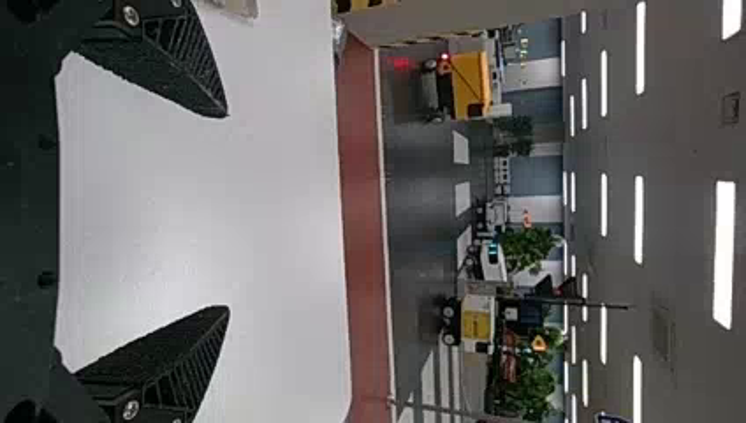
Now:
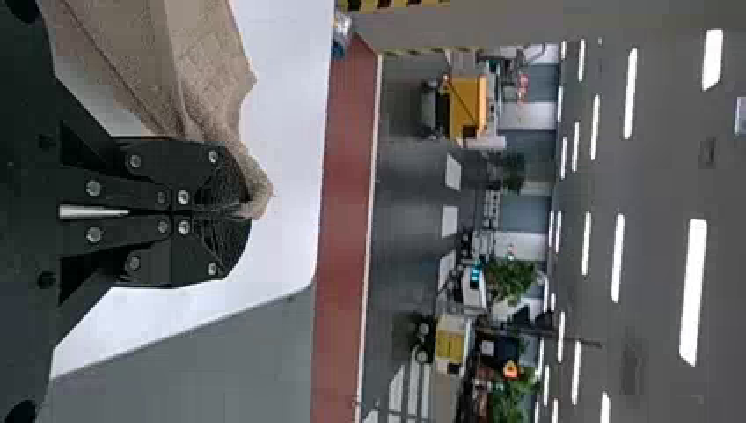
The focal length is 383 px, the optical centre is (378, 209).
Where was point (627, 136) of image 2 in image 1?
[640, 92]
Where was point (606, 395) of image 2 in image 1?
[637, 358]
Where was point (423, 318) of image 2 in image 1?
[446, 300]
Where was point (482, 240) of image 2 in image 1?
[497, 211]
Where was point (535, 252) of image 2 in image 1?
[551, 214]
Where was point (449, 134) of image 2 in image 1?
[454, 114]
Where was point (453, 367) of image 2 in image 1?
[481, 346]
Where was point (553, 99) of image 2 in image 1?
[556, 54]
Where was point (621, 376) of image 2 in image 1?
[652, 338]
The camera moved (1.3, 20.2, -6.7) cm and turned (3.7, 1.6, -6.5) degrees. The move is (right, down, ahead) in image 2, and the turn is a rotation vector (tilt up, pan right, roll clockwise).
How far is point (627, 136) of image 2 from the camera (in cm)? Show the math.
In image 1: (640, 92)
Lens distortion: small
With the camera's turn undone = (640, 92) rotated by (-3.7, -1.6, 6.5) degrees = (631, 149)
Disparity in y = 149 - 136 = 13 px
Pixels from centre = 149 - 209 = -60 px
Depth = (focal length × move down - pixels from centre × move ahead) / disparity = (383 × 20.2 - (-60) × (-6.7)) / 13 = (7736.6 - 402) / 13 = 7334.6 / 13 = 564.2 cm
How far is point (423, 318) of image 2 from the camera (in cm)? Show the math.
In image 1: (446, 300)
Lens distortion: small
With the camera's turn undone = (446, 300) rotated by (-3.7, -1.6, 6.5) degrees = (424, 333)
Disparity in y = 333 - 318 = 15 px
Pixels from centre = 333 - 209 = 124 px
Depth = (focal length × move down - pixels from centre × move ahead) / disparity = (383 × 20.2 - 124 × (-6.7)) / 15 = (7736.6 - (-830.8)) / 15 = 8567.4 / 15 = 571.2 cm
